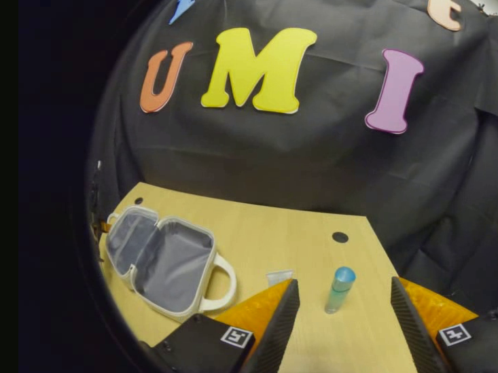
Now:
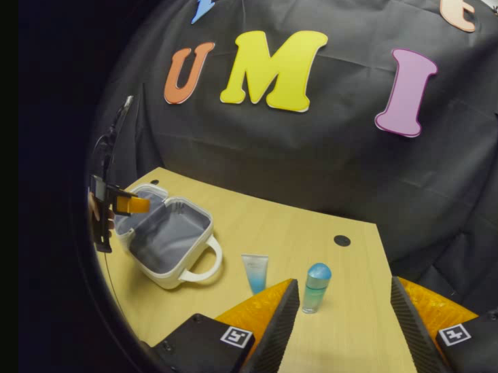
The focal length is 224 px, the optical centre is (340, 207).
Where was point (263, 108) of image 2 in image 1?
[249, 111]
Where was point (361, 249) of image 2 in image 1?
[358, 244]
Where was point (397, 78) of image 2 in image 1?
[387, 78]
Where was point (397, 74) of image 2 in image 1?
[387, 74]
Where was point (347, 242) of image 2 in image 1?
[345, 238]
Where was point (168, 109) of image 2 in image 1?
[145, 118]
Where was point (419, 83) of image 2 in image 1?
[407, 83]
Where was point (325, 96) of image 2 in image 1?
[315, 96]
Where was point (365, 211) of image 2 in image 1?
[354, 205]
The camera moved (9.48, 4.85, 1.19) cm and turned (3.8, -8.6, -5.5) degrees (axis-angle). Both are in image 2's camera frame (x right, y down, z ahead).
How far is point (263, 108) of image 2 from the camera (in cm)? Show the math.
Same point in image 1: (249, 111)
Lens distortion: too large to triangulate
Depth by eye ≈ 62.9 cm
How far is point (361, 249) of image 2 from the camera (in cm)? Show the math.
Same point in image 1: (358, 244)
Lens distortion: too large to triangulate
Depth by eye ≈ 69.4 cm
